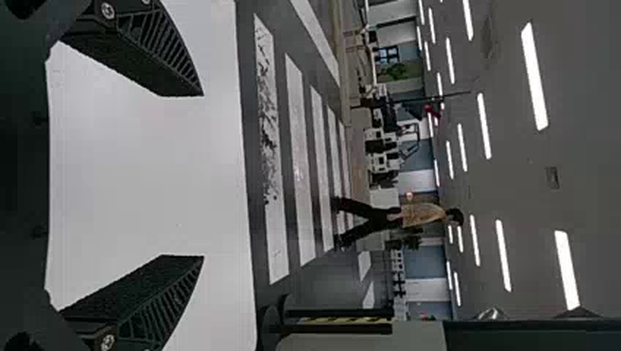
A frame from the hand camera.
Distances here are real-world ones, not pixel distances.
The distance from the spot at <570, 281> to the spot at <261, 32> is 4.04 meters.
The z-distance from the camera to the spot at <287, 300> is 2.69 meters.
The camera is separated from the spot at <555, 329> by 1.27 meters.
